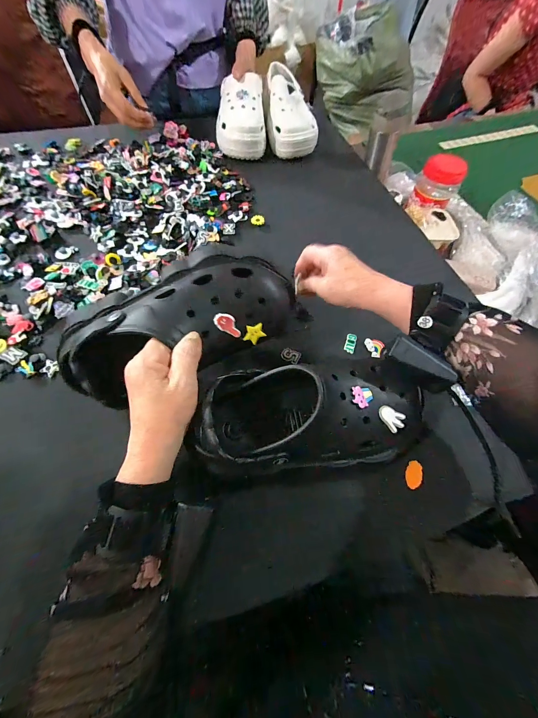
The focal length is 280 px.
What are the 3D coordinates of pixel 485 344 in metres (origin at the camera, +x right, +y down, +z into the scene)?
(0.199, -0.013, 0.254)

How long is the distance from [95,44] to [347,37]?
2053mm

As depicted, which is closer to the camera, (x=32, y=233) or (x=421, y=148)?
(x=32, y=233)

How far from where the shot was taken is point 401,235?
564 millimetres

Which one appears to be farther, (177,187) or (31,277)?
(177,187)

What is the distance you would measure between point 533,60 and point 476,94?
213 millimetres

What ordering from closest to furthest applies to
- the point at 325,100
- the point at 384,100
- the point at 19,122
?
the point at 384,100, the point at 19,122, the point at 325,100

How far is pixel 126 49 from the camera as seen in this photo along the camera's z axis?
0.606m

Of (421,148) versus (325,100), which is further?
(325,100)

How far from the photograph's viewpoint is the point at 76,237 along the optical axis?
1.570ft

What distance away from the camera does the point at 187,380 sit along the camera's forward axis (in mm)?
238

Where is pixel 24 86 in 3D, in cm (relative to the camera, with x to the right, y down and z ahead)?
(-86.4, -96.1, 97.6)

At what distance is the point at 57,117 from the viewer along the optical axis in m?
1.052

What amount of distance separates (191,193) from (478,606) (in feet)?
2.304

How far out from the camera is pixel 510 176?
115.9 centimetres

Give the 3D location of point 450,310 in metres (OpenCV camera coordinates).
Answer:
(0.176, -0.047, 0.269)

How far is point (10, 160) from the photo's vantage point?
57.2cm

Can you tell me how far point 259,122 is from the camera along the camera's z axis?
1.913ft

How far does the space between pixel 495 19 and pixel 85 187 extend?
2.127 m

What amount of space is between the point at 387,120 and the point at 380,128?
0.80 inches

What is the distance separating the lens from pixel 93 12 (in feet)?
1.825

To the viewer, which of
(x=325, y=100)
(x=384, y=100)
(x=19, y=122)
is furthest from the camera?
(x=325, y=100)

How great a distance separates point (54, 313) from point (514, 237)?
1009 millimetres
